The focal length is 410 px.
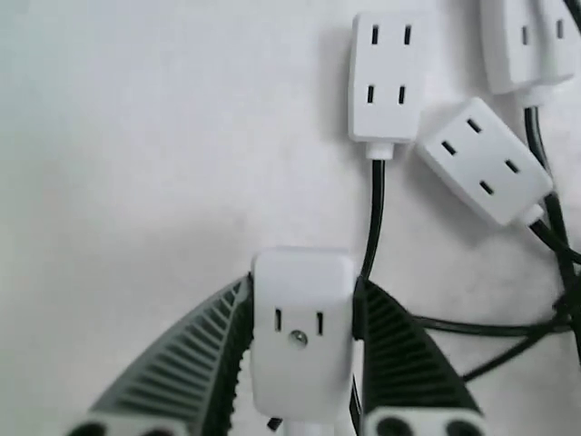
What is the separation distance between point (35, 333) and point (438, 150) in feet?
0.665

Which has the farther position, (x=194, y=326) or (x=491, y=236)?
(x=491, y=236)

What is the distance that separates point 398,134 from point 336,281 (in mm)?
69

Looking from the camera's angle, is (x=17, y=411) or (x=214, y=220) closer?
(x=214, y=220)

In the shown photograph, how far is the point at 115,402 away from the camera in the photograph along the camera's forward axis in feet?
0.258

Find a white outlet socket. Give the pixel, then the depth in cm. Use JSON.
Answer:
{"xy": [302, 350], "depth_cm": 12.3}

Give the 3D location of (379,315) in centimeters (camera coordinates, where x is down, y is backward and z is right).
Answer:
(2.7, -11.0, 2.6)

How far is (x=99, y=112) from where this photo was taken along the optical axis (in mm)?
171

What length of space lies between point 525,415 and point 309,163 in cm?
15.0

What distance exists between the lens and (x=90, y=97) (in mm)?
170

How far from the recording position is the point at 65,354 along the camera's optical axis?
20.4 centimetres

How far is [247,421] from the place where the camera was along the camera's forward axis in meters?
0.199

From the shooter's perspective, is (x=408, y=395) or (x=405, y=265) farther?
(x=405, y=265)

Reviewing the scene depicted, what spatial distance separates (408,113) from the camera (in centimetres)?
15.6

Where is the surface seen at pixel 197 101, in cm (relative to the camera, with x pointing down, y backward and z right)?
(-4.5, -16.6, -3.4)

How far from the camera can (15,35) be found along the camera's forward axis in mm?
166

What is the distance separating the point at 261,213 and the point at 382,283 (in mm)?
60

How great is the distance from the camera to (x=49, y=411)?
214 millimetres
